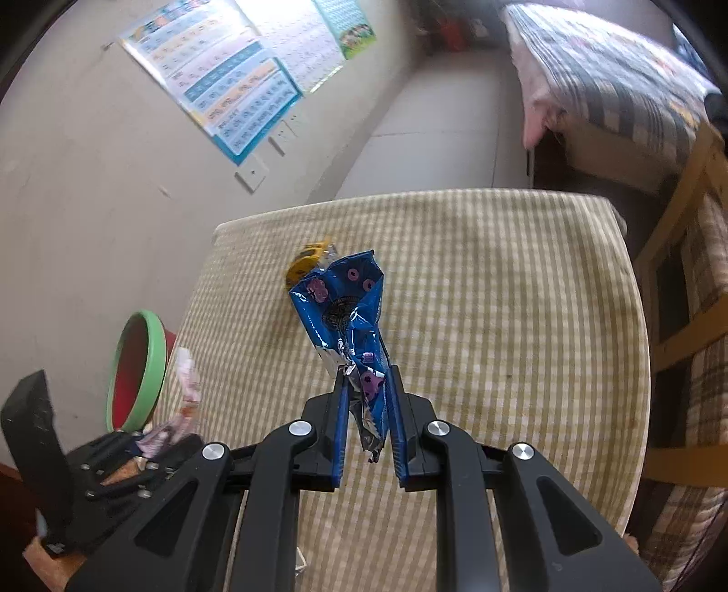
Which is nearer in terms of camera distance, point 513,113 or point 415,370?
point 415,370

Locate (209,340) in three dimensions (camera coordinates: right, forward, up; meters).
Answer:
(-0.201, 0.322, -0.043)

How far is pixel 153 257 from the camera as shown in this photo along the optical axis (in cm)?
52.7

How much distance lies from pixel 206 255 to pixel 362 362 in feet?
2.352

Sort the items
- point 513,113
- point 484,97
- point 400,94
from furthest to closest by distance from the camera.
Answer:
point 400,94 → point 484,97 → point 513,113

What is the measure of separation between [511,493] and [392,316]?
0.196 meters

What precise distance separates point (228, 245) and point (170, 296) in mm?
356

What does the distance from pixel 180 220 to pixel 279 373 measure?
1.847ft

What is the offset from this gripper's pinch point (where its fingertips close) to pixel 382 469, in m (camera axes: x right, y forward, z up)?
(0.013, 0.063, -0.090)

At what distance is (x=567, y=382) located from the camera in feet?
0.539

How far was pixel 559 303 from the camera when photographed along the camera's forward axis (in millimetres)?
189

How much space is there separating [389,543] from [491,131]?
1279mm

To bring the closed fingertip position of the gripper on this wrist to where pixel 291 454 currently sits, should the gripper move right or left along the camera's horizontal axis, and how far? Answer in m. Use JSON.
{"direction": "left", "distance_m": 0.020}

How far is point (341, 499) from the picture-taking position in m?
0.191

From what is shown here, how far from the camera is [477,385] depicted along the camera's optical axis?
193 mm

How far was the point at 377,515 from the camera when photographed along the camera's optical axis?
0.577 ft

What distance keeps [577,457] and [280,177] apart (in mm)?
963

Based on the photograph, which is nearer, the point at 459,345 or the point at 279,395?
the point at 459,345

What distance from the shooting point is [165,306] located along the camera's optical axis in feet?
1.913

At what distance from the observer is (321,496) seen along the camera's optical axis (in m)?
0.198

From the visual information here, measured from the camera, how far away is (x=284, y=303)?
297 mm

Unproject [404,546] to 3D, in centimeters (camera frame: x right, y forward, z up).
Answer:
(3.1, 15.6, -18.5)

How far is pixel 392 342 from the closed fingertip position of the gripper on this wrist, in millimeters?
107

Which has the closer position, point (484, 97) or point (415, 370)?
point (415, 370)

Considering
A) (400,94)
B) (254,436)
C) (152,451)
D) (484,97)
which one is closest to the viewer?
(152,451)

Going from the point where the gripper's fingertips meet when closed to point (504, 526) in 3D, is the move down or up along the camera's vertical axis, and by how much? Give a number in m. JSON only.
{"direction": "down", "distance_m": 0.018}

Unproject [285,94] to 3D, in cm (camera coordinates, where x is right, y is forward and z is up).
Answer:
(-26.6, 70.7, 71.3)
